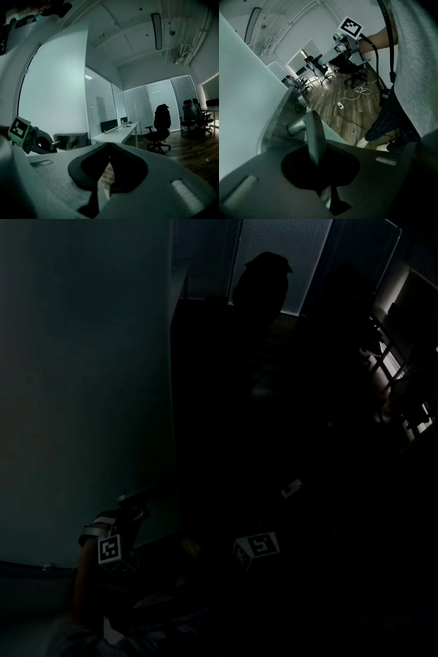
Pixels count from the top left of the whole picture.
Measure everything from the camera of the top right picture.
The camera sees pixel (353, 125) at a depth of one hundred centimetres.
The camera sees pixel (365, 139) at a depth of seventy-three centimetres.
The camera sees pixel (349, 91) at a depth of one hundred forty-eight centimetres.
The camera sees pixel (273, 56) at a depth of one hundred ninety-one centimetres.
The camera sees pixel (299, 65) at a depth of two hundred sixty-four centimetres.
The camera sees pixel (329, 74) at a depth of two hundred thirty-five centimetres.
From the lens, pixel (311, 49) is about two hundred five centimetres away.
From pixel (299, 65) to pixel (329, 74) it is one hundred seventy-three centimetres.
